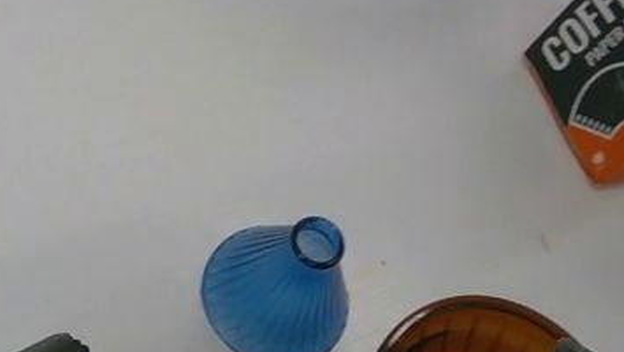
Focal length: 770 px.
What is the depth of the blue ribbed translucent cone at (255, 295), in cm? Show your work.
Physical span ~ 8.5 cm
Edges: (202, 299), (344, 289)
Apparent span = sqrt((344 - 202)**2 + (299 - 289)**2) = 142 px
Distance from the camera = focal length * physical span / apparent span = 770 * 8.5 / 142 = 46.1 cm
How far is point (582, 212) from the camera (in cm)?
60.6
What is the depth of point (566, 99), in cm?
62.0
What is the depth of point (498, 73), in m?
0.635
